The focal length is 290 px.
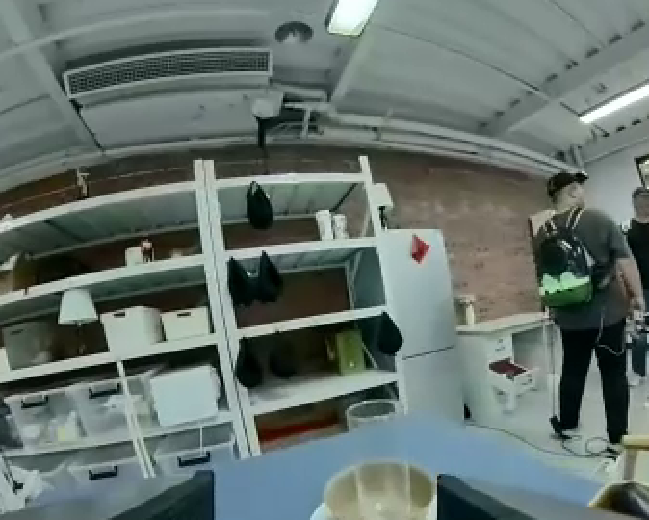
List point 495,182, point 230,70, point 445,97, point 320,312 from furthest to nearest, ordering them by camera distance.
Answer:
point 495,182 > point 445,97 > point 320,312 > point 230,70

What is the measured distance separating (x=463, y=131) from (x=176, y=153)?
253.1cm

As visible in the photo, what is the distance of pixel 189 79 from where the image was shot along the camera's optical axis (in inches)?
68.10

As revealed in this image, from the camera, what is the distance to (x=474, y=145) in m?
2.875

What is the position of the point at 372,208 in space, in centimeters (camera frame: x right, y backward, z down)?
(29.7, -184.5, -32.2)

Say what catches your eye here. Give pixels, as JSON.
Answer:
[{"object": "bowl", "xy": [382, 499]}]

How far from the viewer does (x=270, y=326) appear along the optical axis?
151.4cm

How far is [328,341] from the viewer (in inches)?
80.31

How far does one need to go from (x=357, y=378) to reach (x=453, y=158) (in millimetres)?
2637

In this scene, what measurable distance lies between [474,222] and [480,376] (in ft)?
5.441

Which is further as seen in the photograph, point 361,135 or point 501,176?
point 501,176

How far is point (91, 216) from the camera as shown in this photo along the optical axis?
148.3 cm

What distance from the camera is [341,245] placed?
68.49 inches

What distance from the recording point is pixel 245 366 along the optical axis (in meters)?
1.381

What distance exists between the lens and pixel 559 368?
2.302 metres

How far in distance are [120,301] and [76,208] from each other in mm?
768

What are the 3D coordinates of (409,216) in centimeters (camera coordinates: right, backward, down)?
(78.5, -273.9, -42.1)

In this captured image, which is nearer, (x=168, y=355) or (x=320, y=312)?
(x=168, y=355)
